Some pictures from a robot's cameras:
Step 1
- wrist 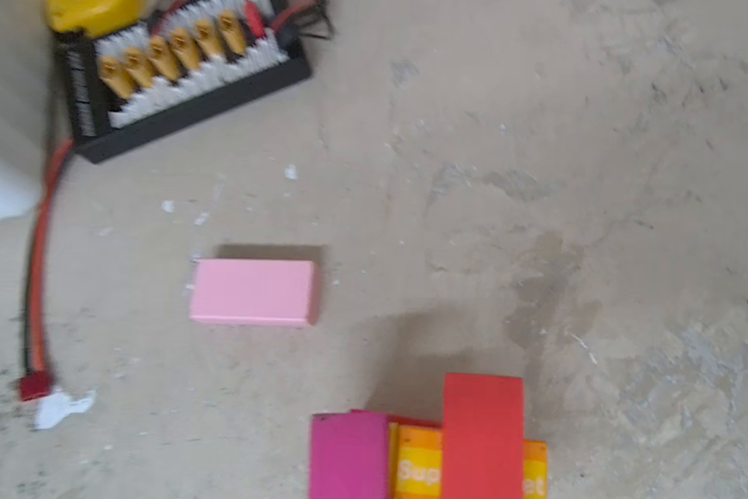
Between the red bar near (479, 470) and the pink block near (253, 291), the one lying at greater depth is the pink block.
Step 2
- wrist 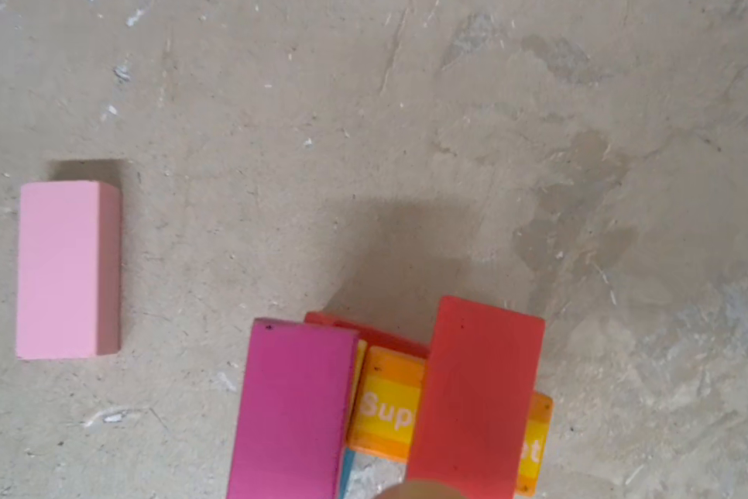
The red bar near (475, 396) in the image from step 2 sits 142 millimetres from the camera.
